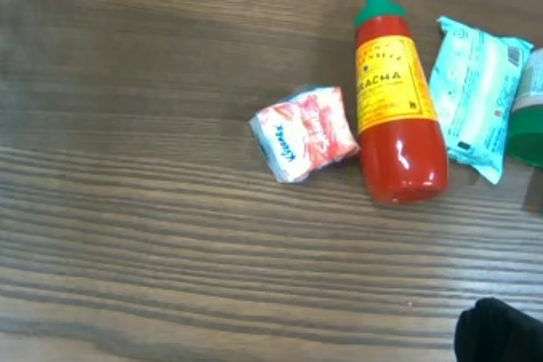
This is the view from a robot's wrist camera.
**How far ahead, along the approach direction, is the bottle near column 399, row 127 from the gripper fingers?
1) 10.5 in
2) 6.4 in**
1

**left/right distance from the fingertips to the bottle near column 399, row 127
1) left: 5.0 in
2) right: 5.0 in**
2

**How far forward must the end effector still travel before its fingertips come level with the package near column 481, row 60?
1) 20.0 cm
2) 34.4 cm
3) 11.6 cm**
2

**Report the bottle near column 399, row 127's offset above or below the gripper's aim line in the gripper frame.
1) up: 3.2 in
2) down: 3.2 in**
2

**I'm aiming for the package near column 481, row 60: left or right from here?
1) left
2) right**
2

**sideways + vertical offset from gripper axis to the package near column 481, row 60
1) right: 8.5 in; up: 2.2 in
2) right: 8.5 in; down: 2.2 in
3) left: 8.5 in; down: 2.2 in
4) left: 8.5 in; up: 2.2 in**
2

